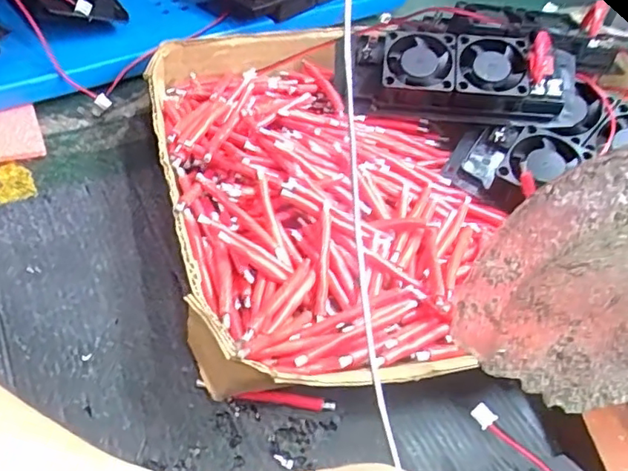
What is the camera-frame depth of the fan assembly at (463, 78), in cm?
34.0
